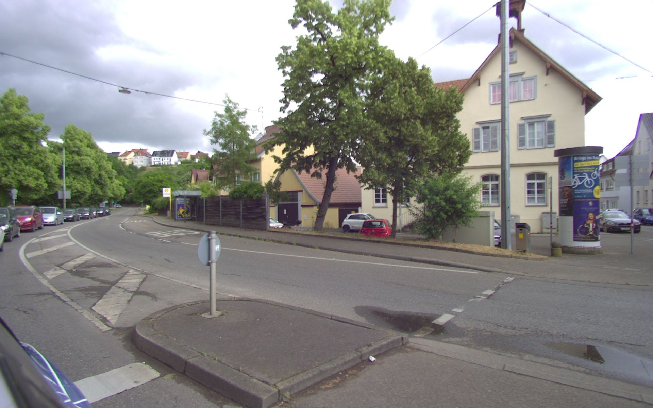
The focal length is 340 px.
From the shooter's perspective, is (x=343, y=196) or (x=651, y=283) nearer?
(x=651, y=283)

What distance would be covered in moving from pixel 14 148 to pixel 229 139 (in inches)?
1477

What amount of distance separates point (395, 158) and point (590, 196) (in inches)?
313

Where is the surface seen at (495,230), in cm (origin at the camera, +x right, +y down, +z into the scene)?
(658, 100, 1285)

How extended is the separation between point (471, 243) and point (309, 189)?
21.5 metres

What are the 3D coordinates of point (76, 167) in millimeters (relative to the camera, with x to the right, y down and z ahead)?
(-40962, -5753, 56786)

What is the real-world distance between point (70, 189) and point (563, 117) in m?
66.0

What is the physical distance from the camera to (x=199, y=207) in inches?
1248

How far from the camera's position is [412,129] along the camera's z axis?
11.9 meters

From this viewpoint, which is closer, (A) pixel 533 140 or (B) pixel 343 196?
(A) pixel 533 140

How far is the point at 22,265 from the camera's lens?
9.08m

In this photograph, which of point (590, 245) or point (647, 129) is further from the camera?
point (647, 129)

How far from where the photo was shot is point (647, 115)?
3868cm

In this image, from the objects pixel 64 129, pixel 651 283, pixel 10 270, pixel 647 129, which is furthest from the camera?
pixel 64 129

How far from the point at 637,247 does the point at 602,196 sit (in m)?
3.38

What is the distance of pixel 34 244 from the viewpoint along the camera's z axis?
14277 millimetres

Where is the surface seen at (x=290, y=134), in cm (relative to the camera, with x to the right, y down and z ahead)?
(-151, -330, 1683)

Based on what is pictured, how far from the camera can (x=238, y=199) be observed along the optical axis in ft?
70.5

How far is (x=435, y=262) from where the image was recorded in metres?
9.08

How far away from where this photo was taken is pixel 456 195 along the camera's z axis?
11.4 metres

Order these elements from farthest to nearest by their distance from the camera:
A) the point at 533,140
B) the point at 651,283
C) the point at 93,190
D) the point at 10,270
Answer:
1. the point at 93,190
2. the point at 533,140
3. the point at 10,270
4. the point at 651,283

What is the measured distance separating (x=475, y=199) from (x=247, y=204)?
13.2 metres

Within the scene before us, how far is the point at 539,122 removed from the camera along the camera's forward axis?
2222 cm
